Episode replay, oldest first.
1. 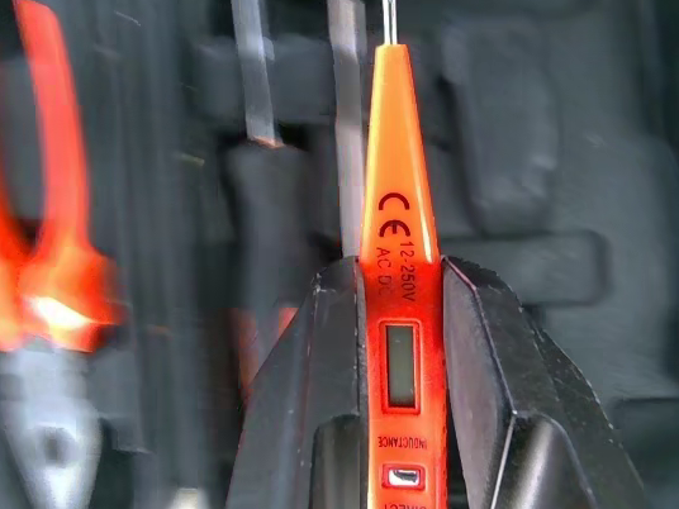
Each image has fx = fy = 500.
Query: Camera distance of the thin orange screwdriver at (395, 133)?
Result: about 9.8 centimetres
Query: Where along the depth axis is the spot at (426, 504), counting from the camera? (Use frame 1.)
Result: about 9.7 centimetres
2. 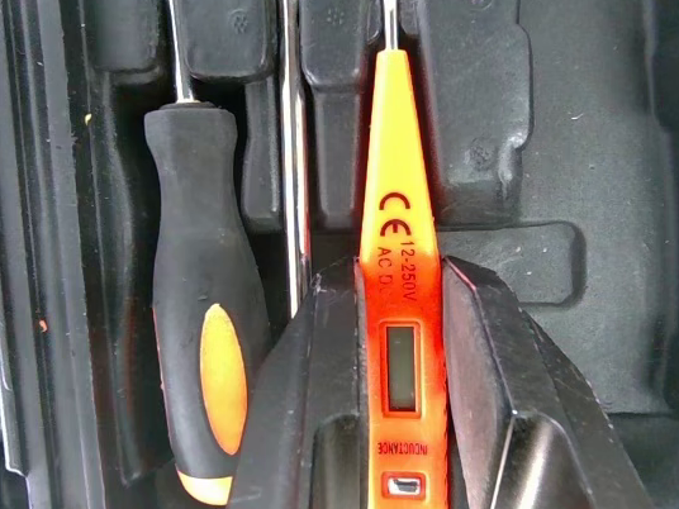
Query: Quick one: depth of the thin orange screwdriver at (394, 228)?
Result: about 9.2 centimetres
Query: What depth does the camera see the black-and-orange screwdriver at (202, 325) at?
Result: about 9.6 centimetres
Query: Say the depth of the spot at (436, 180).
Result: about 9.3 centimetres
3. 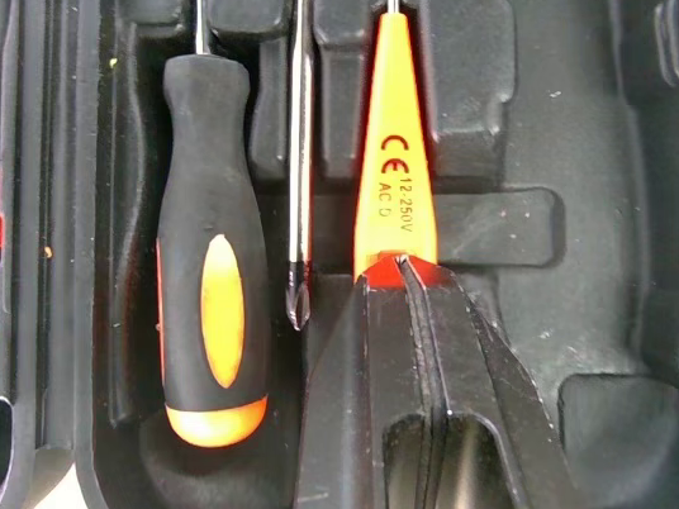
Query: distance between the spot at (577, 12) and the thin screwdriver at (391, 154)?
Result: about 6.1 centimetres
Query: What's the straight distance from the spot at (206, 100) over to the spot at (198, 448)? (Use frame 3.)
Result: about 7.6 centimetres
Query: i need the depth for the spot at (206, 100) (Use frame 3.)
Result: about 10.5 centimetres
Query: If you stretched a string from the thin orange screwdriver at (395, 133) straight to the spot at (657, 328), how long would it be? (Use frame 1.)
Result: about 8.4 centimetres
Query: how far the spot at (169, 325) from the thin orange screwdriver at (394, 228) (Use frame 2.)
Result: about 4.7 centimetres
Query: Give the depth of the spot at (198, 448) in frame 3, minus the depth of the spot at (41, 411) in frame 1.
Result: -2.1 centimetres
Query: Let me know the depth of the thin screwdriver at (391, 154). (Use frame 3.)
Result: about 10.2 centimetres
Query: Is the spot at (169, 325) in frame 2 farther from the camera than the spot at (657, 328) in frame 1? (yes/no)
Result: no
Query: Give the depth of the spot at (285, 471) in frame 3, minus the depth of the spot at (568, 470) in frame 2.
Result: 5.7 centimetres
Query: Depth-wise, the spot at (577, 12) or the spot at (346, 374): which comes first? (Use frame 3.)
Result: the spot at (346, 374)
